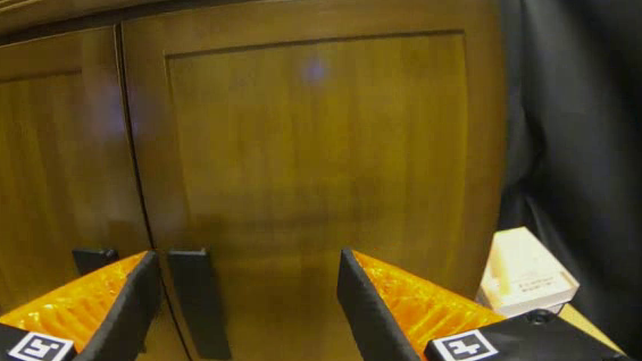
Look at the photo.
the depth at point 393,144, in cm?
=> 24.4 cm
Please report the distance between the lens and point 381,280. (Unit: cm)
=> 13.6 cm
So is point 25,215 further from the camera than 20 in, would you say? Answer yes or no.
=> no
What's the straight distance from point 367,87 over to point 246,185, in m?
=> 0.111 m
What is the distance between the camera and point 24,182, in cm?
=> 23.1 cm
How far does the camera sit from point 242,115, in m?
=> 0.227 m
